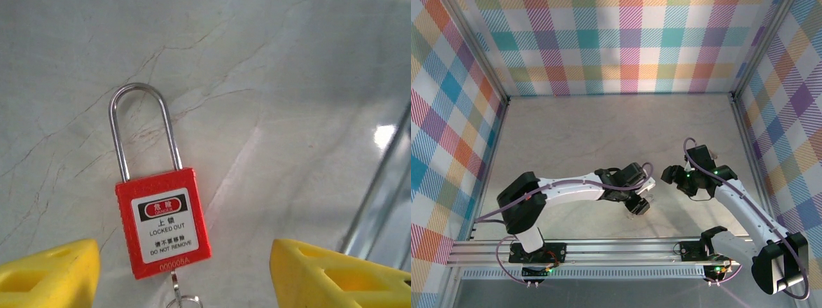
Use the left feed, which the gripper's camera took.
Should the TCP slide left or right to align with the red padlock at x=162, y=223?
Left, as far as I can tell.
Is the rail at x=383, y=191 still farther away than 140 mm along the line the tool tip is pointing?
no
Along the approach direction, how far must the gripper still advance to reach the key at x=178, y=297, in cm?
Roughly 3.1 cm.
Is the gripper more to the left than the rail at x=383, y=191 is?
yes
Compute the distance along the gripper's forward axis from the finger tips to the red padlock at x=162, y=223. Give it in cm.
Estimated 3.3 cm.
